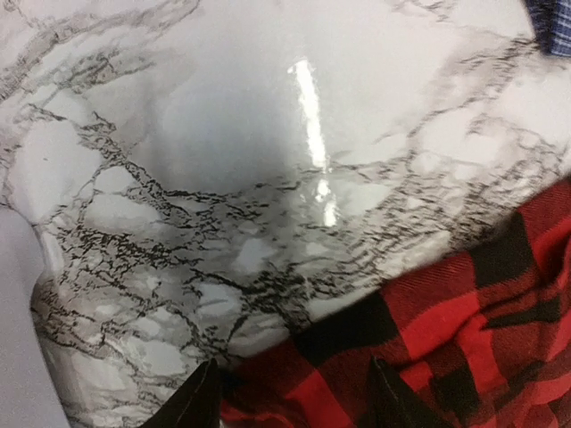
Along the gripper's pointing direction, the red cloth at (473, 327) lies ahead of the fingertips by 20mm.
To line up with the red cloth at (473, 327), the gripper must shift right.
